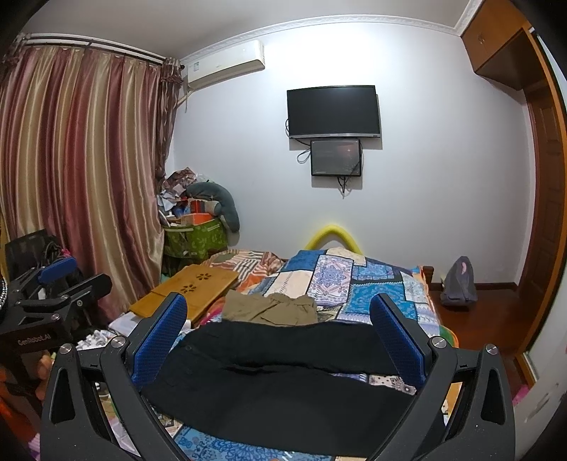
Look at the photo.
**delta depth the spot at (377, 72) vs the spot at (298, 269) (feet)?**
0.9 feet

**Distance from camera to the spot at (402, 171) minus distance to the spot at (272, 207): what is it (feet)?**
-1.5 feet

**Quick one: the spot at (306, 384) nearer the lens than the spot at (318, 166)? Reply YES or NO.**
YES

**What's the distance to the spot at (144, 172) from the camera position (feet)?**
5.5 feet

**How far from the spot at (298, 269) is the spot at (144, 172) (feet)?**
5.4 feet

